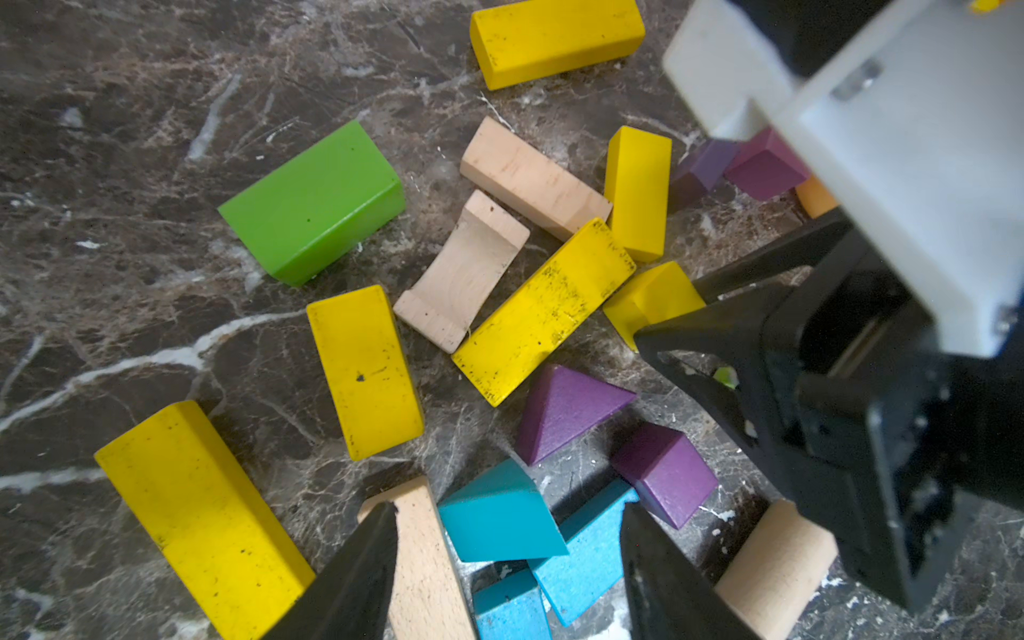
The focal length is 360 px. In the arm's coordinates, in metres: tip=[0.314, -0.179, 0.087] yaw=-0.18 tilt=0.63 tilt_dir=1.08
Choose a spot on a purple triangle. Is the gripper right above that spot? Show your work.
Purple triangle: at (566, 410)
Going straight down, the gripper lands at: (473, 453)
Error right in the image ≈ 0.035 m
Error up in the image ≈ 0.021 m
Image right, in the arm's axes = (cos(yaw), sin(yaw)) = (cos(-0.18), sin(-0.18)) = (0.984, -0.179)
Image up, in the arm's axes = (-sin(yaw), cos(yaw)) = (0.179, 0.984)
Move = error right × image right + error up × image up = 0.035 × (0.984, -0.179) + 0.021 × (0.179, 0.984) = (0.038, 0.014) m
Goal = tip + move = (0.314, -0.179) + (0.038, 0.014) = (0.352, -0.165) m
Distance to move = √(0.038² + 0.014²) = 0.040 m
Lined up (within 0.02 m)? 0.040 ≥ 0.02, so no
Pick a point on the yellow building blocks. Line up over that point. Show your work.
Yellow building blocks: at (363, 370)
Going straight down, the gripper lands at: (473, 453)
Error right in the image ≈ -0.046 m
Error up in the image ≈ 0.037 m
Image right, in the arm's axes = (cos(yaw), sin(yaw)) = (cos(-0.18), sin(-0.18)) = (0.984, -0.179)
Image up, in the arm's axes = (-sin(yaw), cos(yaw)) = (0.179, 0.984)
Move = error right × image right + error up × image up = -0.046 × (0.984, -0.179) + 0.037 × (0.179, 0.984) = (-0.039, 0.045) m
Goal = tip + move = (0.314, -0.179) + (-0.039, 0.045) = (0.275, -0.134) m
Distance to move = √((-0.039)² + 0.045²) = 0.060 m
Lined up already (within 0.02 m)? 0.060 ≥ 0.02, so no
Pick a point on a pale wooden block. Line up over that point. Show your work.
Pale wooden block: at (532, 177)
Going straight down, the gripper lands at: (473, 453)
Error right in the image ≈ 0.025 m
Error up in the image ≈ 0.124 m
Image right, in the arm's axes = (cos(yaw), sin(yaw)) = (cos(-0.18), sin(-0.18)) = (0.984, -0.179)
Image up, in the arm's axes = (-sin(yaw), cos(yaw)) = (0.179, 0.984)
Move = error right × image right + error up × image up = 0.025 × (0.984, -0.179) + 0.124 × (0.179, 0.984) = (0.047, 0.118) m
Goal = tip + move = (0.314, -0.179) + (0.047, 0.118) = (0.361, -0.061) m
Distance to move = √(0.047² + 0.118²) = 0.127 m
Lined up already (within 0.02 m)? 0.127 ≥ 0.02, so no
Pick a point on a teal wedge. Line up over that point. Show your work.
Teal wedge: at (499, 522)
Going straight down, the gripper lands at: (473, 453)
Error right in the image ≈ 0.008 m
Error up in the image ≈ -0.021 m
Image right, in the arm's axes = (cos(yaw), sin(yaw)) = (cos(-0.18), sin(-0.18)) = (0.984, -0.179)
Image up, in the arm's axes = (-sin(yaw), cos(yaw)) = (0.179, 0.984)
Move = error right × image right + error up × image up = 0.008 × (0.984, -0.179) + (-0.021) × (0.179, 0.984) = (0.004, -0.022) m
Goal = tip + move = (0.314, -0.179) + (0.004, -0.022) = (0.318, -0.201) m
Distance to move = √(0.004² + (-0.022)²) = 0.022 m
Lined up already (within 0.02 m)? 0.022 ≥ 0.02, so no
